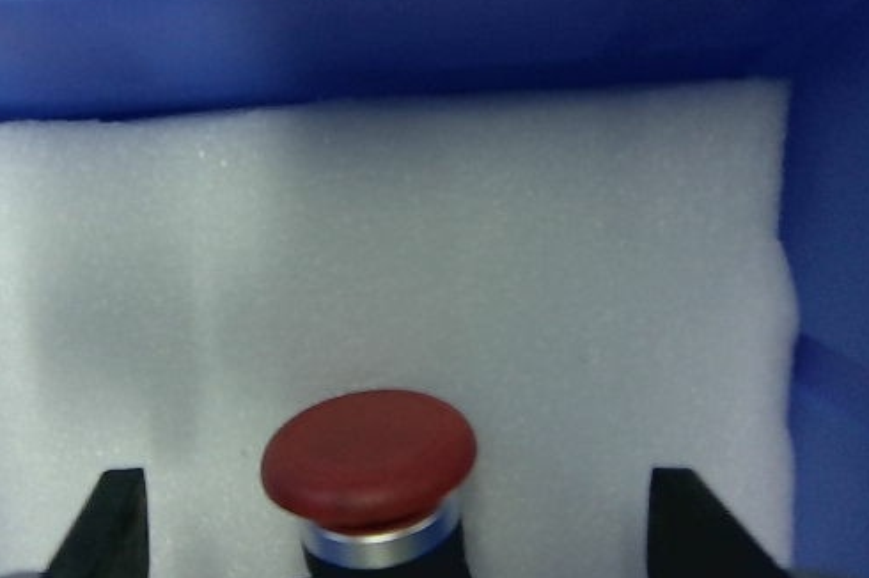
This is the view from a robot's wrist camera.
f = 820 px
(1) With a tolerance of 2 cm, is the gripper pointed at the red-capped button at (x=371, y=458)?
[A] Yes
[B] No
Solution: A
